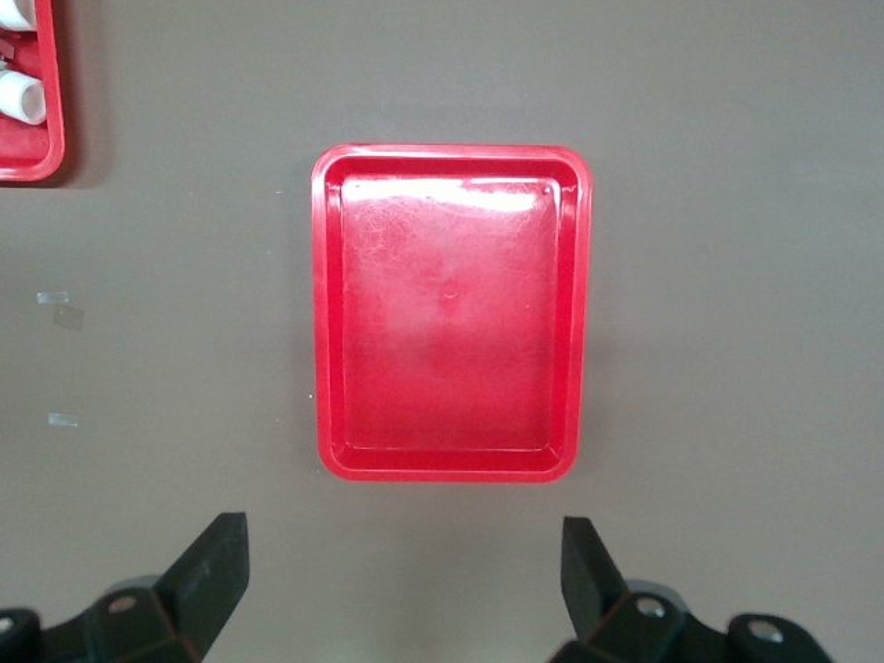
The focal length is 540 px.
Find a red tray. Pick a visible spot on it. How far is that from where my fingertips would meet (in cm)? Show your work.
Where the fingertips would meet: pixel (410, 528), depth ~ 16.4 cm
Red tray: pixel (452, 247), depth ~ 53.9 cm
Forward = object depth - fingertip depth = 53.9 - 16.4 = 37.5 cm
Right of the fingertips ~ 1.8 cm
Down from the fingertips ~ -14.6 cm
Distance = sqrt(forward**2 + right**2 + down**2) = sqrt(37.5**2 + 1.8**2 + (-14.6)**2) = 40.3 cm
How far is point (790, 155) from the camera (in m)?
0.526
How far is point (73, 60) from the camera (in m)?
0.512
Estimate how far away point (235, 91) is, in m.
0.517
